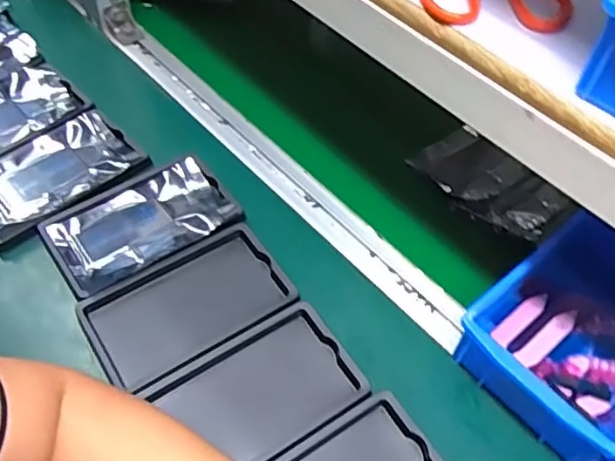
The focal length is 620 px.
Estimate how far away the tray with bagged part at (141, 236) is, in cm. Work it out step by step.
Edges: (56, 263), (218, 181)
Actual span ≈ 16.3 cm
Span in pixels = √((218 − 56)² + (263 − 181)²) = 182 px
Depth = focal length × actual span ÷ span in pixels = 620 × 16.3 ÷ 182 = 55.5 cm
